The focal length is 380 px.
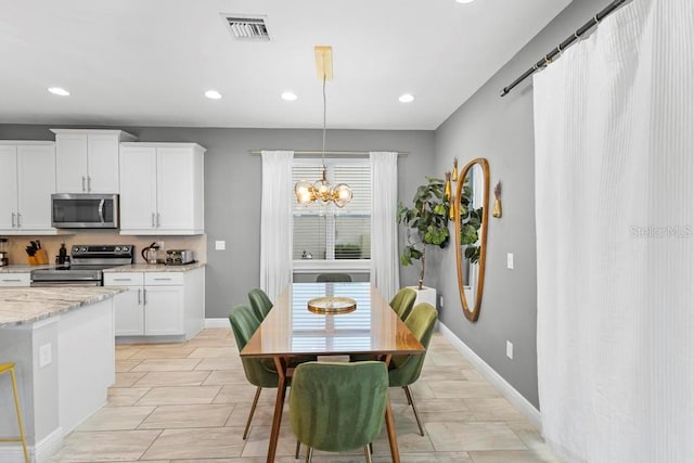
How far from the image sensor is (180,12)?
92.4 inches

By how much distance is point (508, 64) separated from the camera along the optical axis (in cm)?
301

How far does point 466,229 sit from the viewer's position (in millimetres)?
3723

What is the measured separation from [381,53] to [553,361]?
242 centimetres

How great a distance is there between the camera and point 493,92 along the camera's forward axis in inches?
129

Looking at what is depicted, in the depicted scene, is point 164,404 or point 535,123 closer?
point 535,123

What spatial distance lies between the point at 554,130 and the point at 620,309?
102 cm

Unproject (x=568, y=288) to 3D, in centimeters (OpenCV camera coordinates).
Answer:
(118, 30, 200)

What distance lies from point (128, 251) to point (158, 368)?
1.86 m

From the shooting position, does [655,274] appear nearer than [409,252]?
Yes

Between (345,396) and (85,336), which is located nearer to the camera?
(345,396)

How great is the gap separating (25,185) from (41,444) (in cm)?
357

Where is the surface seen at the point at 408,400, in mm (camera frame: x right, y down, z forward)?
(460, 1269, 2824)

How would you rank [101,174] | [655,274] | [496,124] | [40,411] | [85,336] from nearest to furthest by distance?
[655,274] < [40,411] < [85,336] < [496,124] < [101,174]

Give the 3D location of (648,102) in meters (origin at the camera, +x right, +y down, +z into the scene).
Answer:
(1.21, -0.52, 1.51)

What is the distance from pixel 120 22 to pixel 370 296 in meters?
2.68

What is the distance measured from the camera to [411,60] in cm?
301

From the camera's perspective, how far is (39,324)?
7.11 ft

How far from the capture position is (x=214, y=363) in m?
3.73

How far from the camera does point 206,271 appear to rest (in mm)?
5016

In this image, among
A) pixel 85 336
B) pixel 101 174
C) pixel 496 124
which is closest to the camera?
pixel 85 336

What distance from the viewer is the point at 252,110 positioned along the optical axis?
428 cm

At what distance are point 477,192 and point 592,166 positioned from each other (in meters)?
1.84
